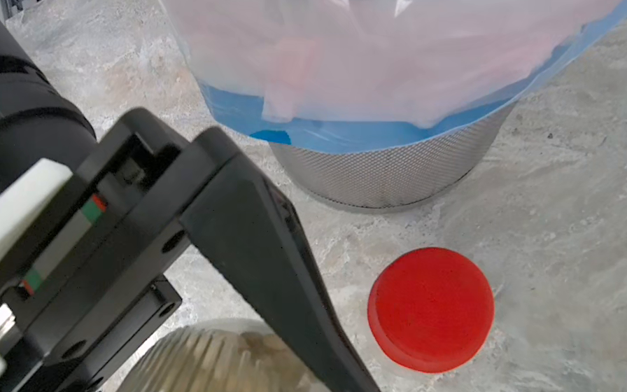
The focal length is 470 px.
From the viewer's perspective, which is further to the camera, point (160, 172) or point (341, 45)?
point (341, 45)

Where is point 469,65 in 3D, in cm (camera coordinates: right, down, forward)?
(6.4, -5.0, 22.7)

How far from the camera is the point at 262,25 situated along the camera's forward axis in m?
0.207

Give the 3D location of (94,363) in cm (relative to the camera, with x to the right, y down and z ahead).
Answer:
(-7.2, 5.1, 13.9)

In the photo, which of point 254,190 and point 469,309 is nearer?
point 254,190

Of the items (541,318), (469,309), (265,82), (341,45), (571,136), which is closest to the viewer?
(341,45)

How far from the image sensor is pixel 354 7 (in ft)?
0.603

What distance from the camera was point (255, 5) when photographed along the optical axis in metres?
0.201

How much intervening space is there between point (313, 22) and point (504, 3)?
65 millimetres

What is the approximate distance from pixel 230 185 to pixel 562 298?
0.384 meters

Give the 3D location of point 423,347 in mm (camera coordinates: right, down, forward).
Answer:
(63, 85, 284)

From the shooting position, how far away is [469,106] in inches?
10.29

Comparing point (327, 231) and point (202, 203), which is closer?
point (202, 203)

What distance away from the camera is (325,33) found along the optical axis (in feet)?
0.651

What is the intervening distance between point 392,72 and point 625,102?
13.09 inches

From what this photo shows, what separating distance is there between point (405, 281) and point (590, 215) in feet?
0.710

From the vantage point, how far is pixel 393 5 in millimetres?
183

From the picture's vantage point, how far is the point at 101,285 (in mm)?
107

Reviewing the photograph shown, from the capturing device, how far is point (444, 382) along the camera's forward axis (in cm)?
39.4

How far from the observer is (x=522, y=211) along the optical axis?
0.439 meters

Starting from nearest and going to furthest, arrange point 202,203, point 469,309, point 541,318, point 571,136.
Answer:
point 202,203, point 469,309, point 541,318, point 571,136

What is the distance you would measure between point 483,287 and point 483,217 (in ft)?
0.518

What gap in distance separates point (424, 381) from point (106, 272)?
345 mm
